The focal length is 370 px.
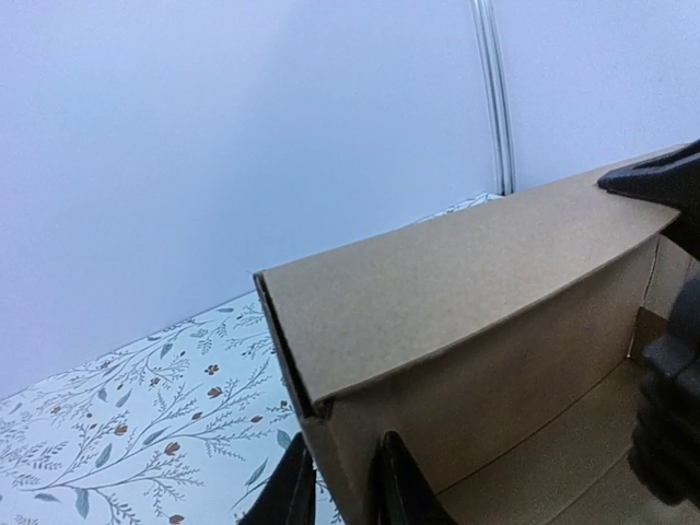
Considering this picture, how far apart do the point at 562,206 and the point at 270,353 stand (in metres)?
0.321

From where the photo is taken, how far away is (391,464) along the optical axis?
0.246 feet

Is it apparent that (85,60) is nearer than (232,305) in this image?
Yes

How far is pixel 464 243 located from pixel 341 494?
0.079m

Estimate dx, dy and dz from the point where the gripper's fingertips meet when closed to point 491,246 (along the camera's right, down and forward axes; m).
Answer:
(0.043, -0.056, 0.014)

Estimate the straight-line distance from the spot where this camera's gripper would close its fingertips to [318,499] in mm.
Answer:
161

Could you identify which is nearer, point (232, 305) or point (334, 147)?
point (232, 305)

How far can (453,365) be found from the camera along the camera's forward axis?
0.150 metres

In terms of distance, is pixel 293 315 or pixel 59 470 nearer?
pixel 293 315

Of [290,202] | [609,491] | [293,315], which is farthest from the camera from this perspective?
[290,202]

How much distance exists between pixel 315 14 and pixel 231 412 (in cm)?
51.6

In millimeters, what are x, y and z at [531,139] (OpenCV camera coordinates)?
(367, -234, 660)

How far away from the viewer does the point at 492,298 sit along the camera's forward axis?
0.083 m

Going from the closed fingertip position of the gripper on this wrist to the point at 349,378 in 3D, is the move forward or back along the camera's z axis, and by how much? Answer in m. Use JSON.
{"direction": "back", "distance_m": 0.025}

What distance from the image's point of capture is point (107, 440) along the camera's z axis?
0.908ft

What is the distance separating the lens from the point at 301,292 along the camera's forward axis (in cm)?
10.1

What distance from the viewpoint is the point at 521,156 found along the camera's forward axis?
0.696m

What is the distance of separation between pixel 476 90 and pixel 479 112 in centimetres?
4.5

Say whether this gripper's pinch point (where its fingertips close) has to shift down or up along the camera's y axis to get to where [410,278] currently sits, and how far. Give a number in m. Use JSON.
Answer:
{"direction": "up", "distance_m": 0.047}

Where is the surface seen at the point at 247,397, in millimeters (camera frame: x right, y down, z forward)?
(-91, 129, 317)

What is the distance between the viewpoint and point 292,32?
453 millimetres

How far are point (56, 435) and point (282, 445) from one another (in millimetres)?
265

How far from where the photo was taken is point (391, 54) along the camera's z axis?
539 millimetres

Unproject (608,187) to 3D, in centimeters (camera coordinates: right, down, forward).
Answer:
(10.5, -2.8, 12.3)

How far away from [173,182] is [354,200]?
0.272 meters

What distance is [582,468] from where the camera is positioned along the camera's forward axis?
17.6 cm

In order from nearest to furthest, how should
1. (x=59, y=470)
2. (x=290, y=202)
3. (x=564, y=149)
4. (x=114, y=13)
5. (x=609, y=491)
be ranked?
(x=609, y=491)
(x=59, y=470)
(x=114, y=13)
(x=290, y=202)
(x=564, y=149)
